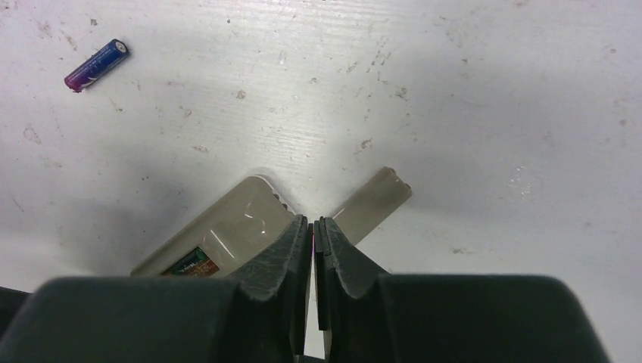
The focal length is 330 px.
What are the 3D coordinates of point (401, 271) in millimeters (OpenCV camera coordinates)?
(55, 60, 217)

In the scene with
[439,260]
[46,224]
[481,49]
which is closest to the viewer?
[481,49]

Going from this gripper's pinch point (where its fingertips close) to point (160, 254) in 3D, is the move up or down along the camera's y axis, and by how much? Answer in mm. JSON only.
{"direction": "down", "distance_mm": 32}

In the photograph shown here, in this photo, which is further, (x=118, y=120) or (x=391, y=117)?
(x=118, y=120)

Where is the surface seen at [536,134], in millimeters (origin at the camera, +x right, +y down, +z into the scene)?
(117, -25, 174)

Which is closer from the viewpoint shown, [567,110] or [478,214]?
[567,110]

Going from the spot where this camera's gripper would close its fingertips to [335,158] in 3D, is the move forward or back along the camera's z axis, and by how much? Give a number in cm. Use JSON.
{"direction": "forward", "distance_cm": 4.7}

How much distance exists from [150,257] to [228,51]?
0.150 meters

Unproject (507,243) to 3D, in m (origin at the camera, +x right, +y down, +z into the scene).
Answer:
(0.115, 0.038, 0.199)

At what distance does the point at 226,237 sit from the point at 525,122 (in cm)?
18.3

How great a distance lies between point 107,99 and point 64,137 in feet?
0.153

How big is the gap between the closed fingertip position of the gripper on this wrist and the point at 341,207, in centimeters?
6.0

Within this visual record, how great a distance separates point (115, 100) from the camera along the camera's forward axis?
0.203 m

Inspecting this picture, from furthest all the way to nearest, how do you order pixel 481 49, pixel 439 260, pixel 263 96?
1. pixel 439 260
2. pixel 263 96
3. pixel 481 49

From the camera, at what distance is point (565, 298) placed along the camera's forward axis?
0.033 m

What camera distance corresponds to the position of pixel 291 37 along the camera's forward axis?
17.5cm

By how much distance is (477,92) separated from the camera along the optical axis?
17.2 cm

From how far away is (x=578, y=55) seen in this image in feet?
0.522

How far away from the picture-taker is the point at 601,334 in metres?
0.212

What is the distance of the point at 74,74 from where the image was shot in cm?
19.1

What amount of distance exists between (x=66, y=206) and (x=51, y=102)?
0.077m

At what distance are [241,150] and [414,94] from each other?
0.348 ft

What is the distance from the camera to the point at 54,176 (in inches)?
9.09

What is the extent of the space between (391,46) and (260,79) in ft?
0.241

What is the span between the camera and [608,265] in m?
0.194

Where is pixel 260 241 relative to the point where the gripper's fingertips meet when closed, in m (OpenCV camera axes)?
(-0.034, 0.020, 0.059)
